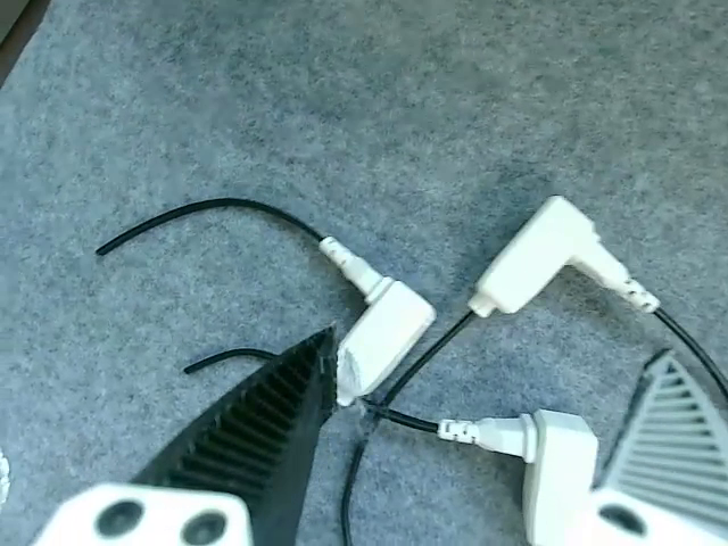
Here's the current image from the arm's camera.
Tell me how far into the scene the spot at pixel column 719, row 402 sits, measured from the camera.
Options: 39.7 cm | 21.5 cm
21.5 cm
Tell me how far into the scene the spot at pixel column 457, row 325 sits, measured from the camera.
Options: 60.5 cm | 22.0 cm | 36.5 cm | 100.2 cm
22.0 cm
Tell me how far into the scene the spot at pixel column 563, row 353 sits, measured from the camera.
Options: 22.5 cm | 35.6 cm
22.5 cm
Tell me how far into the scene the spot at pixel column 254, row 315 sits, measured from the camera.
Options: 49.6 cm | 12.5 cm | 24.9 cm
24.9 cm
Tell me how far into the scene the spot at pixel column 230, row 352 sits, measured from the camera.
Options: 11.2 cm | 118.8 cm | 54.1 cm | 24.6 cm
24.6 cm
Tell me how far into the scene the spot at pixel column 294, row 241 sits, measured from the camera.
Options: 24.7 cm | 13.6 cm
24.7 cm
